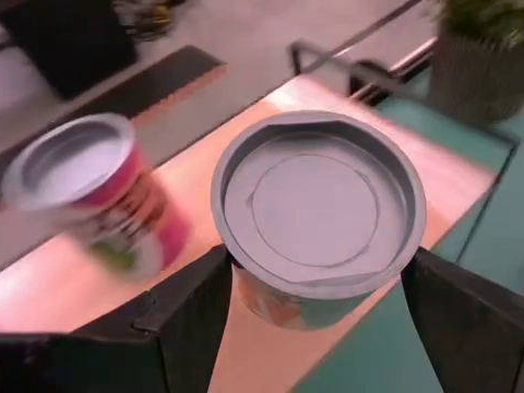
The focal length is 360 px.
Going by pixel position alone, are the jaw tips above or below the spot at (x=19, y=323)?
Above.

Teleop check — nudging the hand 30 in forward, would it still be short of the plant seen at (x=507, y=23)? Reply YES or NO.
NO.

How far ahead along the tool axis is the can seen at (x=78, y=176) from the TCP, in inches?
3.0 in.

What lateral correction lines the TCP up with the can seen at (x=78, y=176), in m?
Left: 0.117 m.

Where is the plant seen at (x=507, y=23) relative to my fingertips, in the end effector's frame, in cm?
Right: 21.0 cm, up: 10.2 cm and forward: 29.4 cm.

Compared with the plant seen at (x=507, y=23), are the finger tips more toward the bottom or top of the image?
Bottom.

